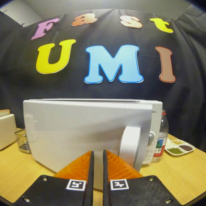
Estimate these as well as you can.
If you stretched a string from the spot at pixel (140, 74) straight to the microwave @ (156, 111), how long would it be? In inches, please. 16.6
If you stretched a string from the spot at pixel (8, 88) straight to the spot at pixel (130, 61), how long would it be? In inches, please. 38.6
If you stretched a string from the spot at pixel (176, 41) straight to the spot at pixel (30, 169), how long would it be? In inches, please. 50.7
If you stretched a string from the spot at pixel (118, 33) straight to the spot at pixel (7, 101), how long would it be? In inches, please. 42.8
